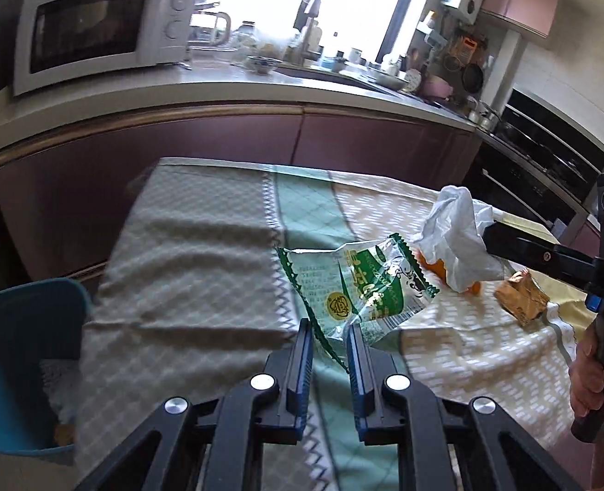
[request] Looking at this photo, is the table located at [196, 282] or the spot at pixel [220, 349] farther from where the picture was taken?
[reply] the table located at [196, 282]
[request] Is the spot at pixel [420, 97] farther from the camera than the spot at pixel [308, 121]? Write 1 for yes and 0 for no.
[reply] 1
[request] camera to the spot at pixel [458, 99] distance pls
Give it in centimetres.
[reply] 173.0 centimeters
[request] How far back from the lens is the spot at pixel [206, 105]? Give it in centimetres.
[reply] 50.1 centimeters
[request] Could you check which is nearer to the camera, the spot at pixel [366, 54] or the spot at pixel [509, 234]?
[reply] the spot at pixel [509, 234]
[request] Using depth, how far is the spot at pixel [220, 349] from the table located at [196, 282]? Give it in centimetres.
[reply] 6.6 centimeters
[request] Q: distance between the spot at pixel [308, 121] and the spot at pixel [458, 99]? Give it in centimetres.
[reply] 176.5 centimeters
